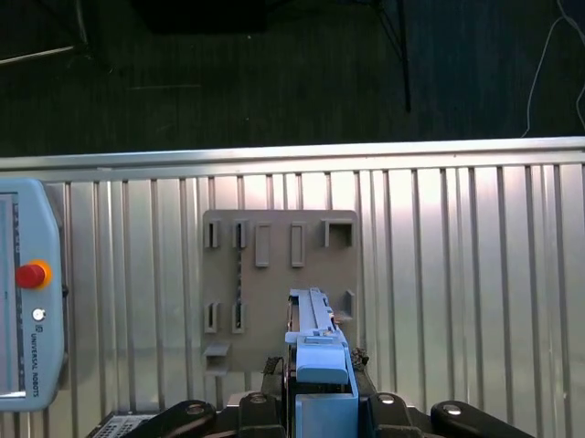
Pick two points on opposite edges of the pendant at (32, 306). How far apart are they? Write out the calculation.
True size ≈ 28.9 cm
Edge pixels: (32, 179), (32, 411)
Size in the image = 411 - 179 = 232 px
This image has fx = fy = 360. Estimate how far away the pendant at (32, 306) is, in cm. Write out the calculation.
Distance = focal length · true size / size in the image = 360 · 28.9 / 232 = 44.8 cm
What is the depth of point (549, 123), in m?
1.353
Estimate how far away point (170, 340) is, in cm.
48.8
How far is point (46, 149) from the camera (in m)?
1.307
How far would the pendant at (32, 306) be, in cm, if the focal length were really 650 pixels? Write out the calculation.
Distance = focal length · true size / size in the image = 650 · 28.9 / 232 = 81.0 cm
